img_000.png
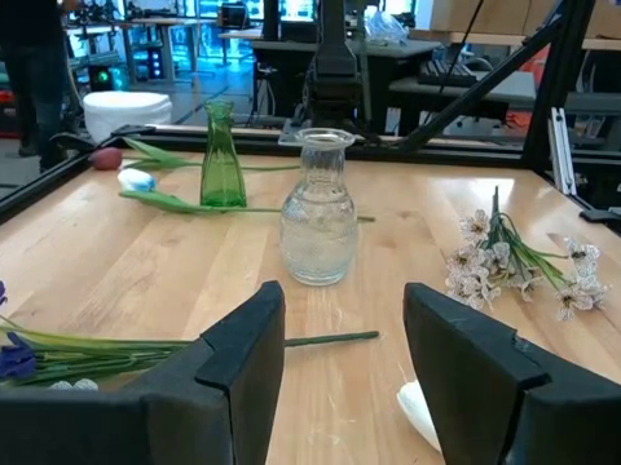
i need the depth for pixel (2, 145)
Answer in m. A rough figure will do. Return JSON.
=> {"value_m": 3.5}
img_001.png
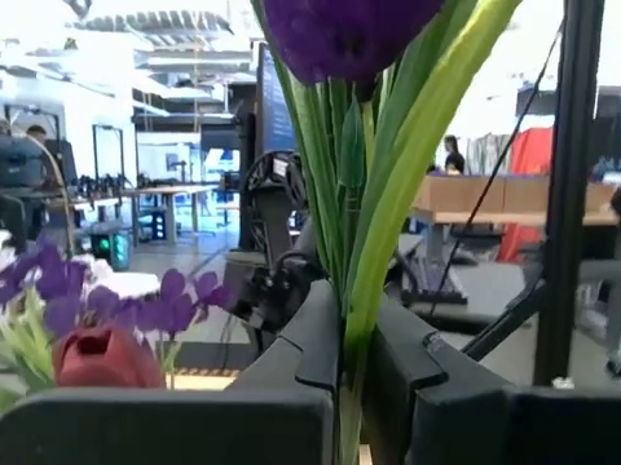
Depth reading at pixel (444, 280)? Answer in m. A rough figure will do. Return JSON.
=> {"value_m": 1.1}
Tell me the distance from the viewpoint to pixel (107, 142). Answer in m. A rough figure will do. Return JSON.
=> {"value_m": 5.1}
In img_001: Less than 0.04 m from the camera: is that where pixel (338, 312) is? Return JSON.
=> {"value": false}
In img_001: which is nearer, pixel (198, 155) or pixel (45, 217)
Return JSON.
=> {"value": "pixel (45, 217)"}
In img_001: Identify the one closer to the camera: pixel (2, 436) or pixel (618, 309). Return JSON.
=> {"value": "pixel (2, 436)"}
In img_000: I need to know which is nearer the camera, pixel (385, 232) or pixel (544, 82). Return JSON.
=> {"value": "pixel (385, 232)"}
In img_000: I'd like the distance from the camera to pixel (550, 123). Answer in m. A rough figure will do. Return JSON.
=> {"value_m": 0.7}
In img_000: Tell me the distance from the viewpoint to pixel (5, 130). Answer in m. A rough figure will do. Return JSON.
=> {"value_m": 3.7}
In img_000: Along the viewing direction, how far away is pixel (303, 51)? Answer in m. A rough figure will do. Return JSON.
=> {"value_m": 1.2}
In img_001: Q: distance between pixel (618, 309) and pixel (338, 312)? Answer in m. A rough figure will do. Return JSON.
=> {"value_m": 3.4}
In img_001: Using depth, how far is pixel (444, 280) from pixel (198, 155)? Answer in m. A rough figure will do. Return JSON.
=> {"value_m": 5.0}
